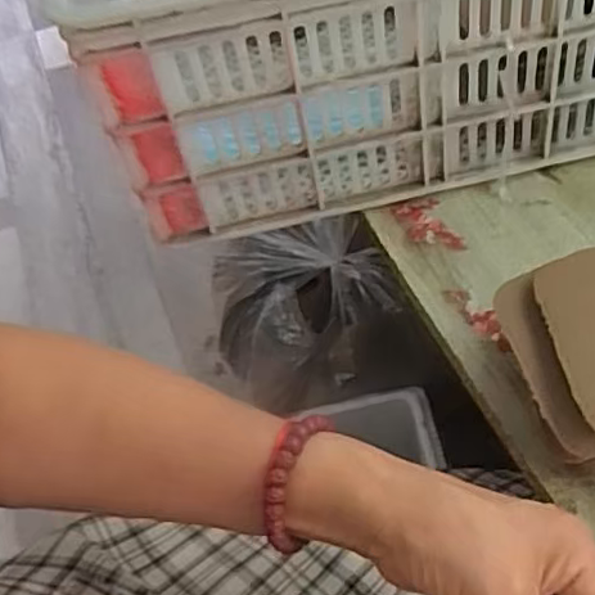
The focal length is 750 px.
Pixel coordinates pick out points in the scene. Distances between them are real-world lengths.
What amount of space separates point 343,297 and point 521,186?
0.371m

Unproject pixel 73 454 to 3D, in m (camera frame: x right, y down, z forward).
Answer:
(-0.091, 0.066, 0.329)

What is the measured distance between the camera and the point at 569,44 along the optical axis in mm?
501

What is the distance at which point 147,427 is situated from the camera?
0.326 m

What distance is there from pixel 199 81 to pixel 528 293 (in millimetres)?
235

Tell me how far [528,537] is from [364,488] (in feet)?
0.220

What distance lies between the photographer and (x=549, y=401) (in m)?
0.361

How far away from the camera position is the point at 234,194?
58.4 cm

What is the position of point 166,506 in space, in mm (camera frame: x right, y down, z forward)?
(-55, 92, 339)

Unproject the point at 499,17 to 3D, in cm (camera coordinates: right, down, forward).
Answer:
(13.1, -18.0, 47.6)

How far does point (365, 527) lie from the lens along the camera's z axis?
0.303 m

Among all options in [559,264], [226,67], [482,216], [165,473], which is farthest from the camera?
[482,216]

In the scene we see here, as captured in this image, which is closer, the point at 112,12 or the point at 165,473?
the point at 165,473

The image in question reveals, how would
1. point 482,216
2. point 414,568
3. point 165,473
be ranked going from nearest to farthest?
point 414,568 < point 165,473 < point 482,216

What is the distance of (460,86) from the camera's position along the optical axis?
518 millimetres

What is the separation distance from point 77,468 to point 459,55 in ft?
1.131

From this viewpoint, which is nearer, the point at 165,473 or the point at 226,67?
the point at 165,473

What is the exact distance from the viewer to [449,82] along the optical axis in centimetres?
50.5

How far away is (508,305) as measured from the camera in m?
0.412

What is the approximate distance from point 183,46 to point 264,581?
308mm

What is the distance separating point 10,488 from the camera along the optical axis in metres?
0.345

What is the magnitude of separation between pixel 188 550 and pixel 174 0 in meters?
0.312

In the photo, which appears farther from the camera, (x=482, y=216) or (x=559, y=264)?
(x=482, y=216)
